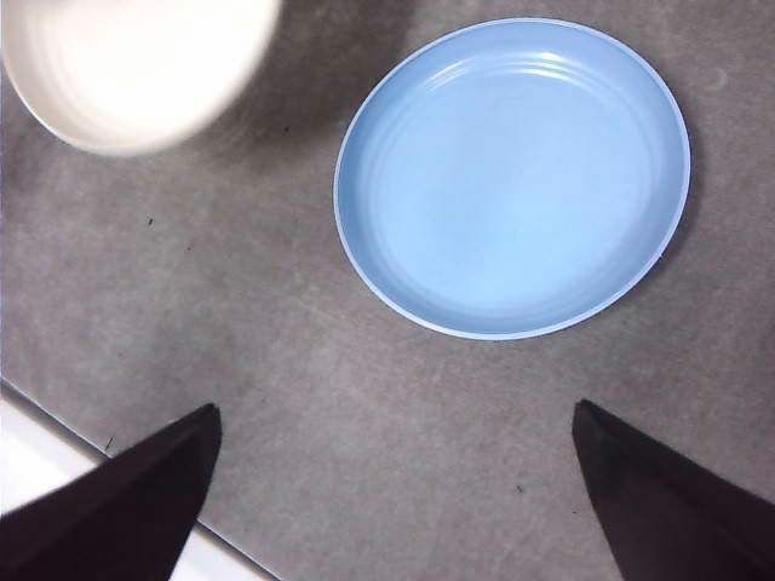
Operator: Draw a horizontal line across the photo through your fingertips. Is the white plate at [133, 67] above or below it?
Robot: above
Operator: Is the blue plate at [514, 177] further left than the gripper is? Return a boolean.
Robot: false
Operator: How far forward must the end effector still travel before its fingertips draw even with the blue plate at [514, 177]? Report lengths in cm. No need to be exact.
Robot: 23
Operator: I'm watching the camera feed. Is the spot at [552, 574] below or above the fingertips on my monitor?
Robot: below
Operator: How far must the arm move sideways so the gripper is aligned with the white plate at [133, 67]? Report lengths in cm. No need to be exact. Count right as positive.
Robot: -17
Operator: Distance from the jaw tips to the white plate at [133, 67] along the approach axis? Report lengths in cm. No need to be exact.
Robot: 28
